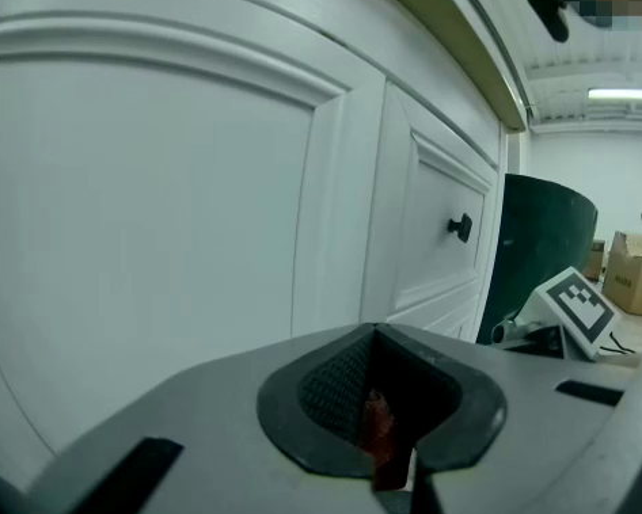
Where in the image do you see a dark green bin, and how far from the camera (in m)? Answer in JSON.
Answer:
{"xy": [543, 247], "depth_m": 0.343}

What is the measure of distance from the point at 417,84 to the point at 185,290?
0.21 meters

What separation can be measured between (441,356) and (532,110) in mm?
4443

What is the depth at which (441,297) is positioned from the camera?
0.686 ft

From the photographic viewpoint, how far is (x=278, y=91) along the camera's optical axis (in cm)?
8.6

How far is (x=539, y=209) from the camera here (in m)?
0.31

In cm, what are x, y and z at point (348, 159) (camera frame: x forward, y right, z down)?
(11.2, 1.4, -5.8)

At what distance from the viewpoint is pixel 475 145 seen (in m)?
0.19

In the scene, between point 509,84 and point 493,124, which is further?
point 493,124

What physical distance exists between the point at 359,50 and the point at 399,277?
17.6cm

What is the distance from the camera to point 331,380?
0.08m

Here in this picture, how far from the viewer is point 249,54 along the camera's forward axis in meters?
0.07

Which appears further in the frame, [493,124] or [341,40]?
[493,124]

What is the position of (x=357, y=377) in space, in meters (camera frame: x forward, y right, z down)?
(0.094, 0.016, 0.060)

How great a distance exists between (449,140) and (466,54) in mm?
119

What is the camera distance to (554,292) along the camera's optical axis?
89 millimetres

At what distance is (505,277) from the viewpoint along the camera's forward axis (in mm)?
451
